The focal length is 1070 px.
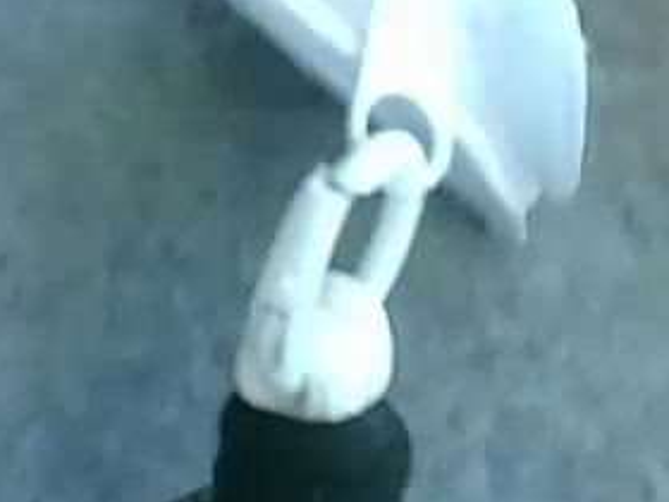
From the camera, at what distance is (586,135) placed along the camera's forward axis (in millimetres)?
306

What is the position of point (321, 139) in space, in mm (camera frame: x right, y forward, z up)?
(-3, 282, 29)

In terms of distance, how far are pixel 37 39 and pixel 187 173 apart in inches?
2.13

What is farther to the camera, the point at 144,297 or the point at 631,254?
the point at 631,254

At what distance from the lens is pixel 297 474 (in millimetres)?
104

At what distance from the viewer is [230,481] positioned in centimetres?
10.8

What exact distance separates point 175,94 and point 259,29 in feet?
0.114

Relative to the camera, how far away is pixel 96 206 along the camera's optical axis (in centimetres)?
25.4

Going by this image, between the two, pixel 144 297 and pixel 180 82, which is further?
pixel 180 82

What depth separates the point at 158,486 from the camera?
0.219 m

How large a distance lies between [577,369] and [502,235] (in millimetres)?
40

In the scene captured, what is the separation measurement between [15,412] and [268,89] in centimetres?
11.1

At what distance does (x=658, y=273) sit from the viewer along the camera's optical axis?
28.1 cm

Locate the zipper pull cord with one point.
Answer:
(311, 347)

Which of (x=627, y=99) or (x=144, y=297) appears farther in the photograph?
(x=627, y=99)

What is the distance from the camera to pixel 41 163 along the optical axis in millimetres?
257

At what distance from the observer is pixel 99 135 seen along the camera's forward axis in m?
0.266

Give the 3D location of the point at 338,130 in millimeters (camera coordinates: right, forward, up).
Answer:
(1, 285, 32)
